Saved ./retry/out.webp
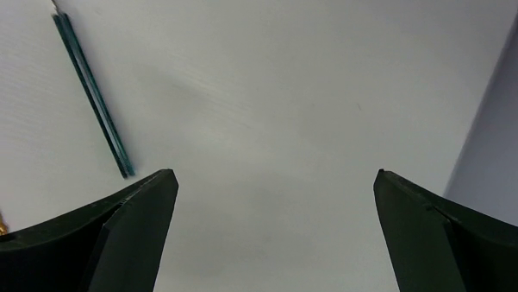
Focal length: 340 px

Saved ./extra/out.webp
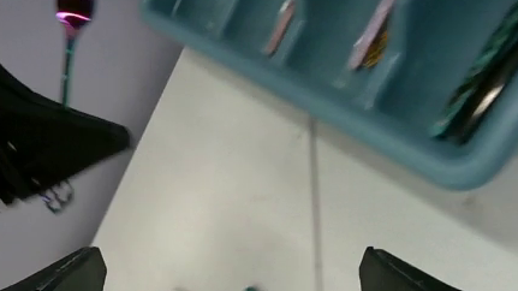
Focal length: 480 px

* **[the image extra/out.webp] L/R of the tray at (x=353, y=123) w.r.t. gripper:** Right.
